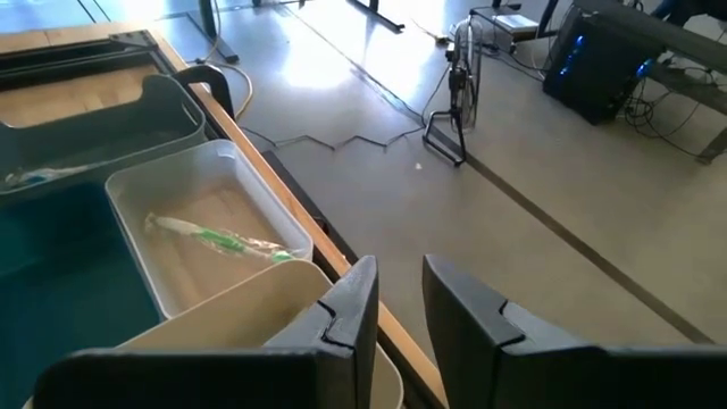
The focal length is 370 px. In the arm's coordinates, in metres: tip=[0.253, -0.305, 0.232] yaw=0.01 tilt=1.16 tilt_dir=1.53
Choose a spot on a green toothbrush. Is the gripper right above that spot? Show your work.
Green toothbrush: pixel (222, 238)
Where the gripper would land: below the image
Error right in the image ≈ -0.136 m
Error up in the image ≈ 0.171 m
Image right, in the arm's axes = (cos(yaw), sin(yaw)) = (cos(0.01), sin(0.01)) = (1.000, 0.010)
Image up, in the arm's axes = (-sin(yaw), cos(yaw)) = (-0.010, 1.000)
Move = error right × image right + error up × image up = -0.136 × (1.000, 0.010) + 0.171 × (-0.010, 1.000) = (-0.138, 0.170) m
Goal = tip + move = (0.253, -0.305) + (-0.138, 0.170) = (0.115, -0.135) m
Length of the move = √((-0.138)² + 0.170²) = 0.219 m
Lined up (within 0.02 m)? 0.219 ≥ 0.02, so no
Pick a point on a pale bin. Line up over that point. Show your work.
Pale bin: pixel (189, 273)
Where the gripper would land: below the image
Error right in the image ≈ -0.163 m
Error up in the image ≈ 0.142 m
Image right, in the arm's axes = (cos(yaw), sin(yaw)) = (cos(0.01), sin(0.01)) = (1.000, 0.010)
Image up, in the arm's axes = (-sin(yaw), cos(yaw)) = (-0.010, 1.000)
Move = error right × image right + error up × image up = -0.163 × (1.000, 0.010) + 0.142 × (-0.010, 1.000) = (-0.164, 0.140) m
Goal = tip + move = (0.253, -0.305) + (-0.164, 0.140) = (0.089, -0.165) m
Length of the move = √((-0.164)² + 0.140²) = 0.216 m
Lined up before the move (within 0.02 m)? 0.216 ≥ 0.02, so no
